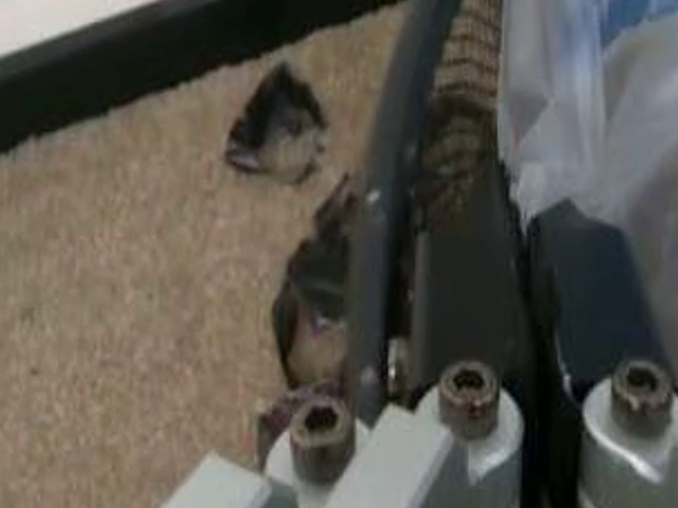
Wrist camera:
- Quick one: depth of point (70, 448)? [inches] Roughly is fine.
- about 16 inches
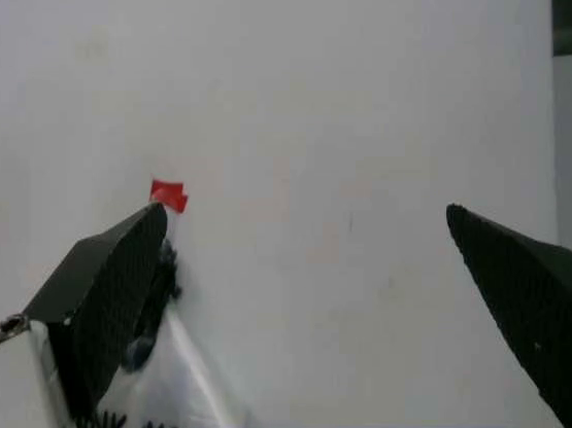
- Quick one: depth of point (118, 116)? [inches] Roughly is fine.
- about 20 inches
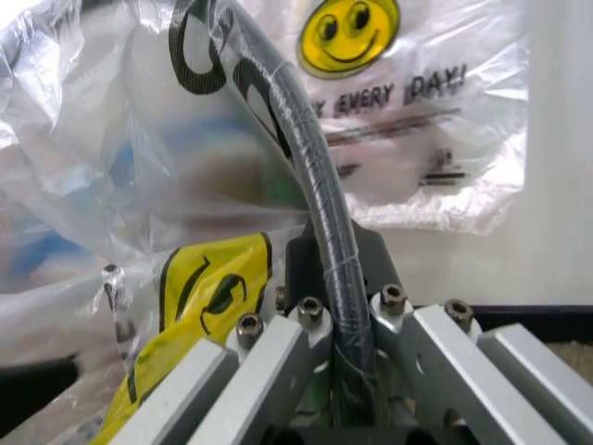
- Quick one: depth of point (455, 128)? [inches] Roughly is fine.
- about 12 inches
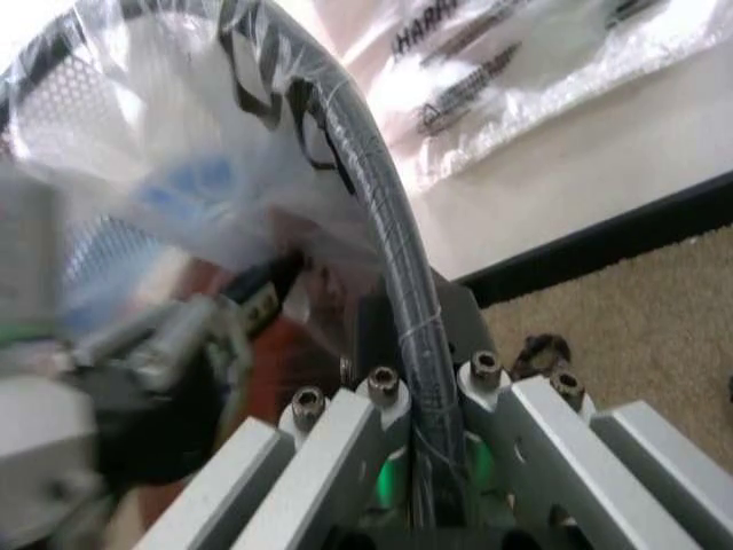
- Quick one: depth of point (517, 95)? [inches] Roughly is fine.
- about 14 inches
